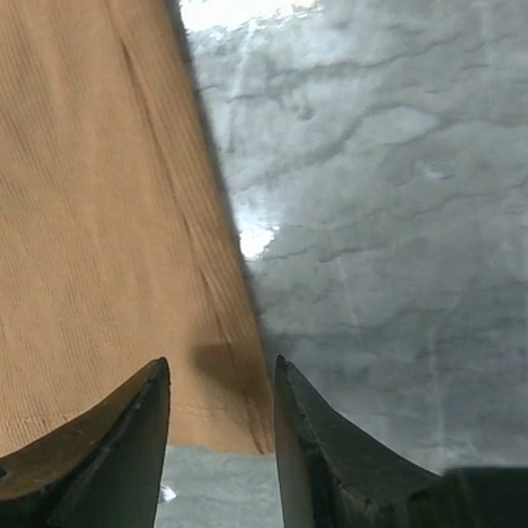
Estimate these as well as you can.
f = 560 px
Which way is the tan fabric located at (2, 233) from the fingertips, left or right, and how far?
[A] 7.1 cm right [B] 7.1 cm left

[B] 7.1 cm left

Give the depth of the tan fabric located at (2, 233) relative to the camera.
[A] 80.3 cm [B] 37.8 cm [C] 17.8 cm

[C] 17.8 cm

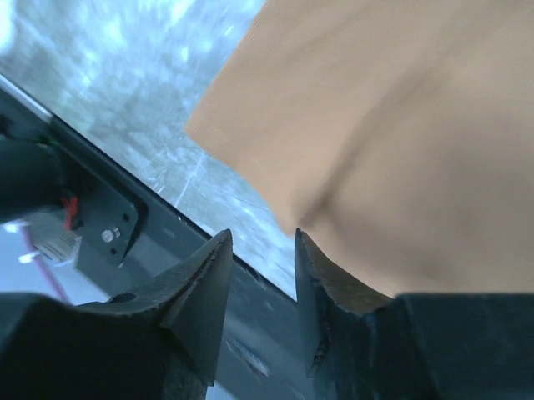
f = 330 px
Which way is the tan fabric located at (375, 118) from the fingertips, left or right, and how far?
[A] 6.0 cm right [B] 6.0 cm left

[A] 6.0 cm right

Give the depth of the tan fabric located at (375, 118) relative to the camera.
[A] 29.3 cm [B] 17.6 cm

[B] 17.6 cm

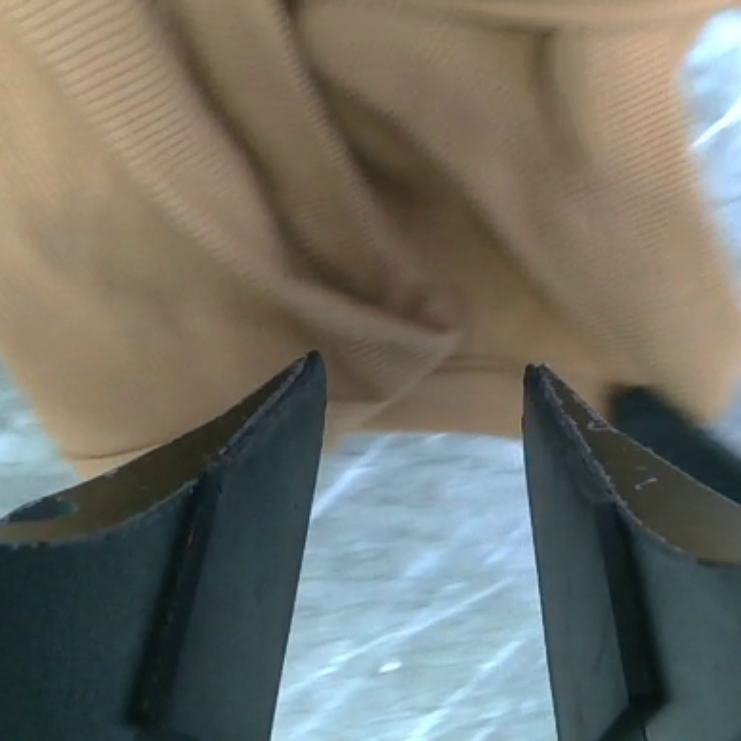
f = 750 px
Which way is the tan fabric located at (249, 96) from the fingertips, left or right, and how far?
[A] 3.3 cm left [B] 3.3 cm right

[A] 3.3 cm left

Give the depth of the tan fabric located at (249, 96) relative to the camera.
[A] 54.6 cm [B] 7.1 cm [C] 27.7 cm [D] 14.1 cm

[D] 14.1 cm

